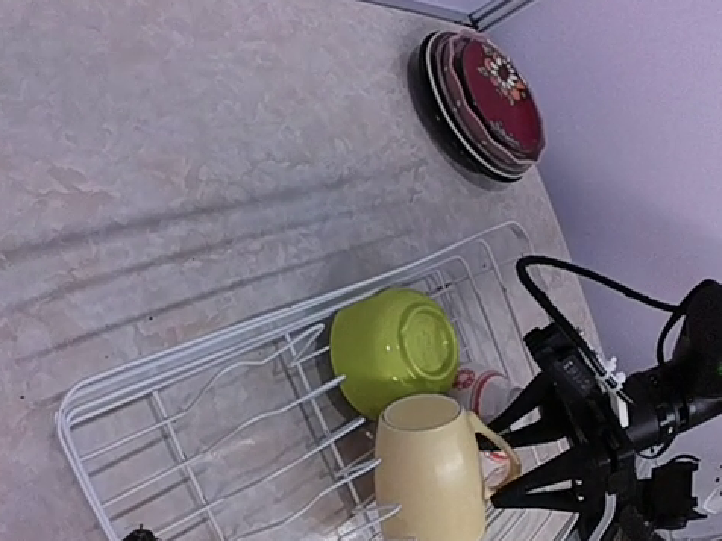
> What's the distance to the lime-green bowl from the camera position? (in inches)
14.7
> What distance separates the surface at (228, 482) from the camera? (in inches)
13.4
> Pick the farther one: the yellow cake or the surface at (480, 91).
Not in this picture.
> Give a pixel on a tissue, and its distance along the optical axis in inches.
Not visible.
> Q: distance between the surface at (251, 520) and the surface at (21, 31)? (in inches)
15.8
